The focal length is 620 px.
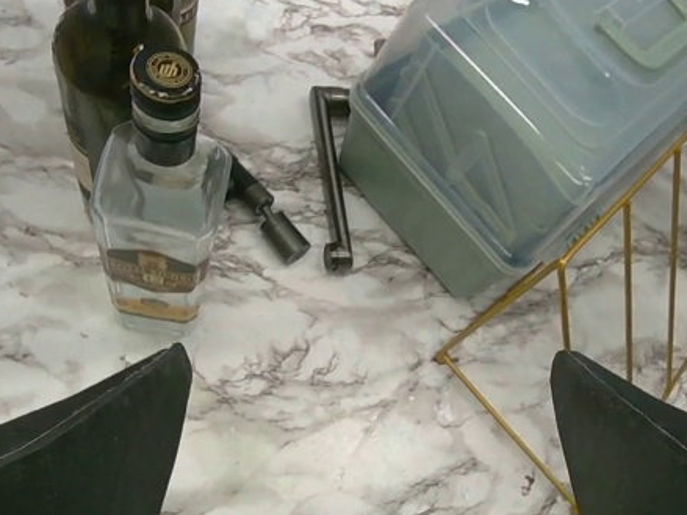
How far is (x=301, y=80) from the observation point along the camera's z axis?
642 mm

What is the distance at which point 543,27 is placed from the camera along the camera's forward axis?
45.6 centimetres

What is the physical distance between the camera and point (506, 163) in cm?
44.5

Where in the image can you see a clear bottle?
(161, 210)

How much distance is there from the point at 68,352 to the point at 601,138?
422mm

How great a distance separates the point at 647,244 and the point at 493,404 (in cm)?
29.4

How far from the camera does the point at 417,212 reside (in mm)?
539

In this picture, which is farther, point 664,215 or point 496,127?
point 664,215

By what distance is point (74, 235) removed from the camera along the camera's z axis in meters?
0.514

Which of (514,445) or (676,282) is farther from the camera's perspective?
(676,282)

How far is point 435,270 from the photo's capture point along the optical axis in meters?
0.577

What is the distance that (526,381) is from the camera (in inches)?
22.44

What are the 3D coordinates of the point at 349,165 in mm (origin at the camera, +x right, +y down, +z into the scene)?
(7, -87, 586)

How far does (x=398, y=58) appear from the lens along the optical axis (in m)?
0.464

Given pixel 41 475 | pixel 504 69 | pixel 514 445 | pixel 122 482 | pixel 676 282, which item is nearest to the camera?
pixel 41 475

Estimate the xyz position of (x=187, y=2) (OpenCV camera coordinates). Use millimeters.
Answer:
(-127, -208, 521)

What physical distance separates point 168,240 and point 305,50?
1.272 feet

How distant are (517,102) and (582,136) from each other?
51mm
